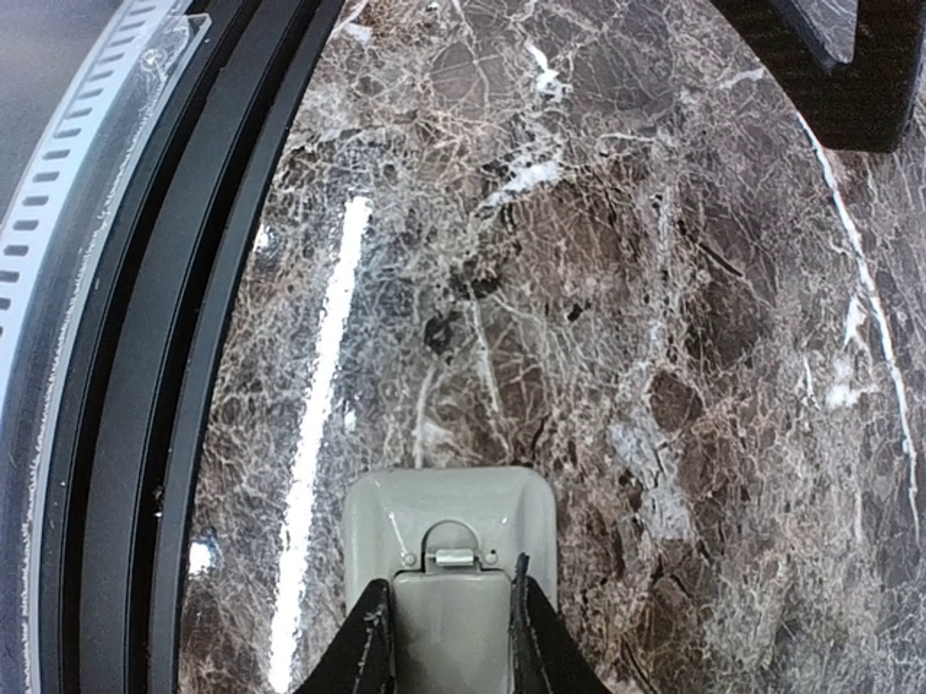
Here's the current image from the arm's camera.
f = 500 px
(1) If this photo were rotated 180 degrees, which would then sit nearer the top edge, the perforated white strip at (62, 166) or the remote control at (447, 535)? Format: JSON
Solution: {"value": "the remote control"}
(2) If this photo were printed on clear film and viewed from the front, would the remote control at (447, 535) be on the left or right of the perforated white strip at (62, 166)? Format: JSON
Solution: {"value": "right"}
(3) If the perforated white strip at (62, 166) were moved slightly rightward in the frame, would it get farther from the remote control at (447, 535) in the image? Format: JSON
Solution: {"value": "no"}
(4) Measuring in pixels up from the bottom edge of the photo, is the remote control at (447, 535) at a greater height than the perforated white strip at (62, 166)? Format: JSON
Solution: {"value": "no"}
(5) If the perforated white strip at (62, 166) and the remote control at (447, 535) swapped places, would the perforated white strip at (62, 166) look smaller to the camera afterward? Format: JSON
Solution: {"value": "no"}
